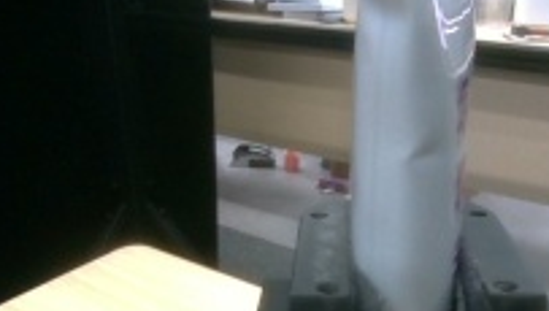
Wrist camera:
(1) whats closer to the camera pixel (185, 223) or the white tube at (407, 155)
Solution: The white tube at (407, 155)
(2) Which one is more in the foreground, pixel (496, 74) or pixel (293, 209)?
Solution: Pixel (496, 74)
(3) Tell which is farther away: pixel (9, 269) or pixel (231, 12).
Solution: Pixel (231, 12)
